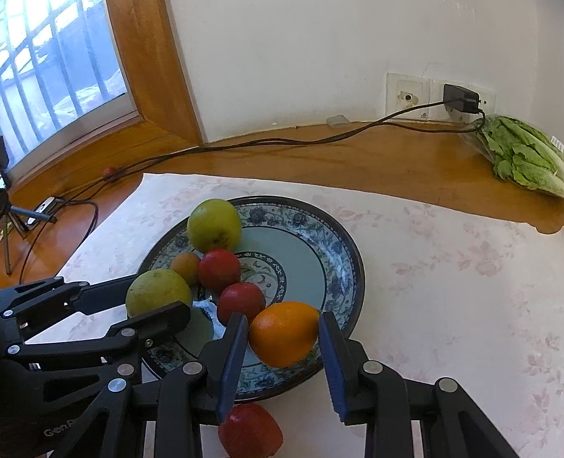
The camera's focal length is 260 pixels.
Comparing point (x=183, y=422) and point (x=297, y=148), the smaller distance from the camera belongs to point (x=183, y=422).
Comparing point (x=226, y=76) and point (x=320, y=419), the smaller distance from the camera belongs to point (x=320, y=419).
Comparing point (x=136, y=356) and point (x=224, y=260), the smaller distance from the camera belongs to point (x=136, y=356).
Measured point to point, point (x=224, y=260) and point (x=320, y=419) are 0.118 metres apart.
